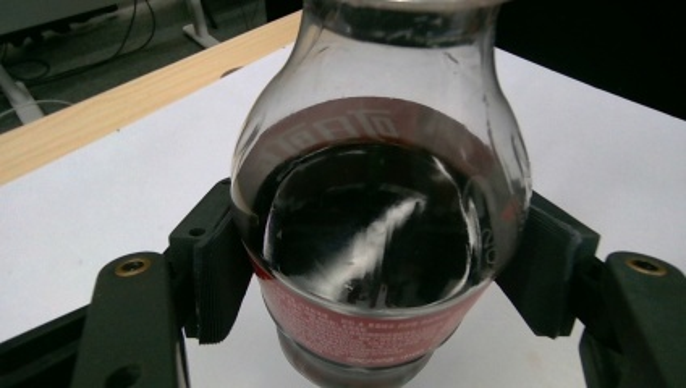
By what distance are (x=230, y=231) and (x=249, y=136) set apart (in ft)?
0.074

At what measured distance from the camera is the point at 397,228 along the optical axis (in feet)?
0.212

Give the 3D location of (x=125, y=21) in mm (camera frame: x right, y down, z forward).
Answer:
(-927, -735, 1481)

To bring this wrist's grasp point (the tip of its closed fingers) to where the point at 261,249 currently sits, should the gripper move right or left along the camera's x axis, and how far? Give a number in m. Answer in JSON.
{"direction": "left", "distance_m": 0.027}

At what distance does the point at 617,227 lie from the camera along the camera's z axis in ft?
0.881

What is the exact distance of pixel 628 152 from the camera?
0.322 metres

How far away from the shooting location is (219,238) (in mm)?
75

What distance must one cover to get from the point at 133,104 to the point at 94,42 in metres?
1.374

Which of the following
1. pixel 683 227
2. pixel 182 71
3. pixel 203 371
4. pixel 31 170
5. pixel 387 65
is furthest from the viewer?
pixel 182 71

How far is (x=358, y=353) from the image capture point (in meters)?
0.081

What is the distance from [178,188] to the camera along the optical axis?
26.7 cm

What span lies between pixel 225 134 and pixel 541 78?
0.350 m

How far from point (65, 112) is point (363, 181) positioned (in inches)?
15.78

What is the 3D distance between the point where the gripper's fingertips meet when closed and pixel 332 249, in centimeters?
4.7

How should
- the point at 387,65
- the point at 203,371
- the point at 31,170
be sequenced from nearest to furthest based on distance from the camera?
the point at 387,65 → the point at 203,371 → the point at 31,170

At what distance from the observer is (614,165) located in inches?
12.22

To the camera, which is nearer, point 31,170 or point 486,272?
point 486,272

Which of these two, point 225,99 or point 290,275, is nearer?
point 290,275

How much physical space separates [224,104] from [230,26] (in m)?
1.342

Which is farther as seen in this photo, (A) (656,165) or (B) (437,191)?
(A) (656,165)

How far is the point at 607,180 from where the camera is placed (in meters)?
0.299

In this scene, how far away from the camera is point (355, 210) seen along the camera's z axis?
6.5 centimetres

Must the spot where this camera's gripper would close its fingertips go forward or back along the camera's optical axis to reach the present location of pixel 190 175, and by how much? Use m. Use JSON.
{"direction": "forward", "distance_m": 0.165}

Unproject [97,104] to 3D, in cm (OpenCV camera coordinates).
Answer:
(-24.9, -9.2, 35.3)

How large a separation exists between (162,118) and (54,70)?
133.6 centimetres

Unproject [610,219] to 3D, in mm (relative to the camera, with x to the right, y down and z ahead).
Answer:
(209, 19, 273)

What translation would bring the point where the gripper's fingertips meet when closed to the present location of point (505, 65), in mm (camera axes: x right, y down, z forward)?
(181, -153, 298)
